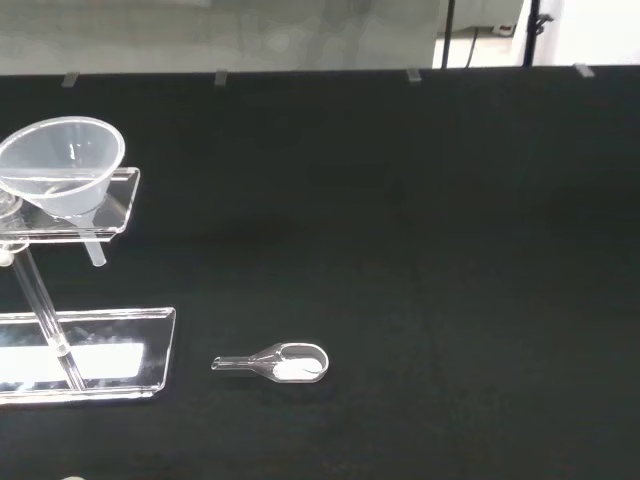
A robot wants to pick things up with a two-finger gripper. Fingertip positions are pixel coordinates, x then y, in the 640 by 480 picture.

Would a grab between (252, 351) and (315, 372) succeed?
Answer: No

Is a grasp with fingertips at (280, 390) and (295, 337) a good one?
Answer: Yes

